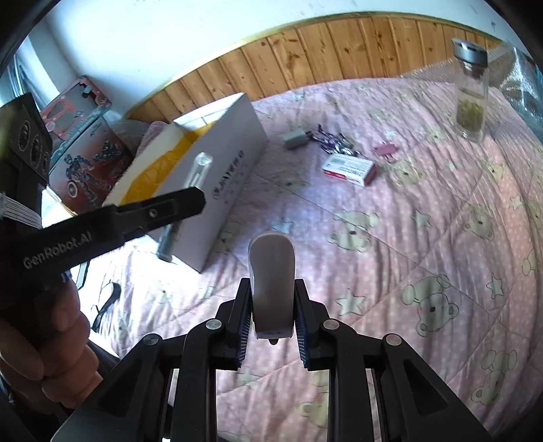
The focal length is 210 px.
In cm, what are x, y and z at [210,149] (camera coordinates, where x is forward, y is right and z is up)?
(26.7, -8.5, 11.3)

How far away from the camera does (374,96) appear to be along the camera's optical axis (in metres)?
0.388

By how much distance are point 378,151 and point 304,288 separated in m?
0.279

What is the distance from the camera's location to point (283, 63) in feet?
1.612

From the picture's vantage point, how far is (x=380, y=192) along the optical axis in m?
0.240

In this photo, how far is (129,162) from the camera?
0.835 metres

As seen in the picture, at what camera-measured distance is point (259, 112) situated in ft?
1.780

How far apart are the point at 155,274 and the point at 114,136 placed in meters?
0.889

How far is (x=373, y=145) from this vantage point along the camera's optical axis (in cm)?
29.3

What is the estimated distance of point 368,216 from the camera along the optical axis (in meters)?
0.230

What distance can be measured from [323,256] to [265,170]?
0.197m

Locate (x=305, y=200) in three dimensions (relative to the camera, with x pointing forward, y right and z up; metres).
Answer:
(0.280, 0.047, 0.040)

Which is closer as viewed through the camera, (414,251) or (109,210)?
(109,210)

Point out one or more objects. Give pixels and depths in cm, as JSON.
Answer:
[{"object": "rounded pale beige plastic case", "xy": [272, 278], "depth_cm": 9.9}]

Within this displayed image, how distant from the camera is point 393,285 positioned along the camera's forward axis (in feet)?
0.575

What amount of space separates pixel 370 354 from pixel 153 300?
1.053ft

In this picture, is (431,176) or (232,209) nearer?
(431,176)

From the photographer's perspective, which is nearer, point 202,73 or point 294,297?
point 294,297
